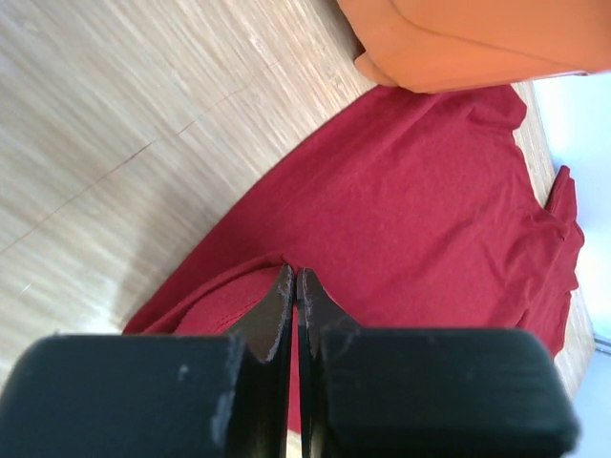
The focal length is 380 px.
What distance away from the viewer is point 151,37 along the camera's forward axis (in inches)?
7.02

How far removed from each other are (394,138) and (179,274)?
17.7 centimetres

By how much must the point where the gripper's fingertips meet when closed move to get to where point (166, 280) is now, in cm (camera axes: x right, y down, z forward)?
(-7.2, 0.8, 5.2)

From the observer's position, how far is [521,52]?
6.71 inches

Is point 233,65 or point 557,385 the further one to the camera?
point 233,65

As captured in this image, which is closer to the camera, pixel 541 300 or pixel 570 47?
pixel 570 47

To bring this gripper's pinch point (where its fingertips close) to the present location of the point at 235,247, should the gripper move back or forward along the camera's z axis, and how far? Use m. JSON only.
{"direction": "forward", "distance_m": 0.074}

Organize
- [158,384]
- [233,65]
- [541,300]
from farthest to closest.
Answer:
[541,300]
[233,65]
[158,384]

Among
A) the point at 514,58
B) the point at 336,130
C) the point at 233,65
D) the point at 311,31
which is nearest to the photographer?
the point at 514,58

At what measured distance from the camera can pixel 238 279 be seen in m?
0.213

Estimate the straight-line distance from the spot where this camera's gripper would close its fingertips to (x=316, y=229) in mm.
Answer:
114

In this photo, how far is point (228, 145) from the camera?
211 mm

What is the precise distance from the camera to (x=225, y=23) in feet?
0.655

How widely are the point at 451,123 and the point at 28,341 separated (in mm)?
337

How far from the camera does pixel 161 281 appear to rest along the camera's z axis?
0.199 meters

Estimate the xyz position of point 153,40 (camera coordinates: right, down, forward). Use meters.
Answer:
(-0.074, -0.092, 0.179)

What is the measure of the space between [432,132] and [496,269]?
0.215m

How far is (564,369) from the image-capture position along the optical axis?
0.692 meters

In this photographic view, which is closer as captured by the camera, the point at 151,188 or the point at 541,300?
the point at 151,188

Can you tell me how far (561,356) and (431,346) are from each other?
80.5cm

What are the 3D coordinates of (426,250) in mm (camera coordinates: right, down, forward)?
(111, 18, 347)

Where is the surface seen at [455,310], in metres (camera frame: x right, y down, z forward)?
(0.160, 0.085, 0.399)

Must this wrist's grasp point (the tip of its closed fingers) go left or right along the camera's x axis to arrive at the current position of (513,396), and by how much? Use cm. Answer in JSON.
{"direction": "right", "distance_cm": 2.1}

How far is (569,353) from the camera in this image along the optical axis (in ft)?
2.279

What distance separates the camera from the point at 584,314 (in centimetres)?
72.3

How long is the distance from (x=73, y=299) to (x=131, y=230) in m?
0.041

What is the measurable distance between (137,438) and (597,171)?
639 mm
